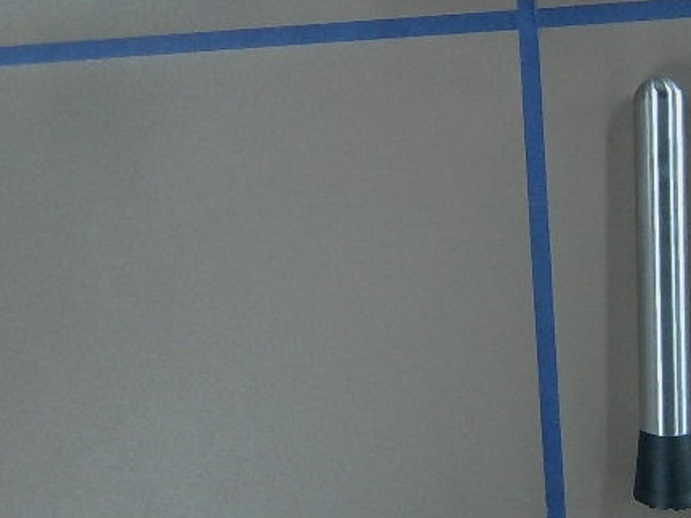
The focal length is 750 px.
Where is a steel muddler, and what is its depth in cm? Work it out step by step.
Position in the image: (664, 305)
Edge pixels: (666, 77), (666, 509)
Size in the image = 509 - 77 = 432 px
True size: about 21.0 cm
Distance = focal length * true size / size in the image = 750 * 21.0 / 432 = 36.5 cm
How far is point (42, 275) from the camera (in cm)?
39.3
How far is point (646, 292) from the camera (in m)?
0.371
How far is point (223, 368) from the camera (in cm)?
39.2
